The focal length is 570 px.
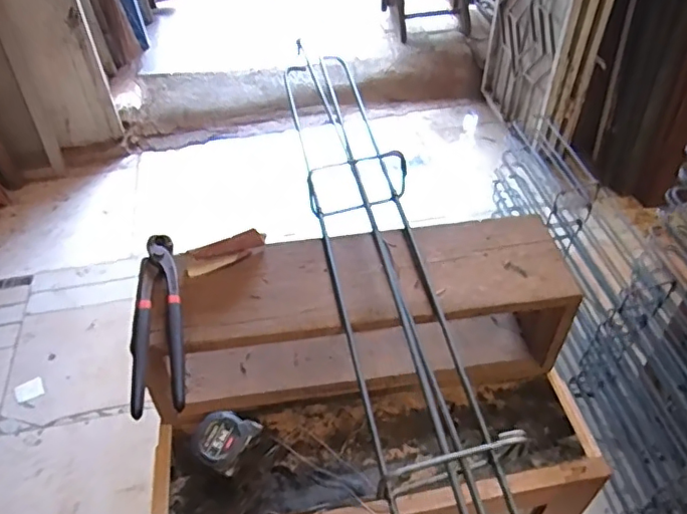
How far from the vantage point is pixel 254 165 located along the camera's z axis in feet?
8.422

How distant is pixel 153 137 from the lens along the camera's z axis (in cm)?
277.6

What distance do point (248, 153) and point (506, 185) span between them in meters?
1.183

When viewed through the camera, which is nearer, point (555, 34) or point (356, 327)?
point (356, 327)

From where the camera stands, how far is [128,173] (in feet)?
8.547

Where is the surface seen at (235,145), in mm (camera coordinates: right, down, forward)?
(-507, -526, 2693)

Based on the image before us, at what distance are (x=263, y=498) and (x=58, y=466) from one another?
4.237ft

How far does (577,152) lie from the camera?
2.510m

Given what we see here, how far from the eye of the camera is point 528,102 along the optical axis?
8.195 feet

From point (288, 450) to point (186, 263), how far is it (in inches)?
9.60

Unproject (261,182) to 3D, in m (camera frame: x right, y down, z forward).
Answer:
(-0.358, -0.328, 2.510)

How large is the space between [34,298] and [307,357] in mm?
1730

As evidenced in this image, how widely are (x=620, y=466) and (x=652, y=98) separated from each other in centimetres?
137.2

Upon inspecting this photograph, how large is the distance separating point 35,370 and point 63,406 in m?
0.188

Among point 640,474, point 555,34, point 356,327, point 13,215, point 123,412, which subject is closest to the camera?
point 356,327

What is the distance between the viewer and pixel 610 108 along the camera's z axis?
7.790ft

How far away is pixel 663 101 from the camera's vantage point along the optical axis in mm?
2125

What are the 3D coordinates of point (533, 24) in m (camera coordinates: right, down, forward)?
(0.798, -0.975, 2.404)

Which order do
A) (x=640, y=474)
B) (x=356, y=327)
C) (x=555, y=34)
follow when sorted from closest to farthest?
(x=356, y=327) → (x=640, y=474) → (x=555, y=34)

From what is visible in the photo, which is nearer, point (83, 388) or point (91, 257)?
point (83, 388)

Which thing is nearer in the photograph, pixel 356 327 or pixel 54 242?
pixel 356 327

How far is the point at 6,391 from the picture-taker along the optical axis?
5.953ft

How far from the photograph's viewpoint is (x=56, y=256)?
7.534 ft
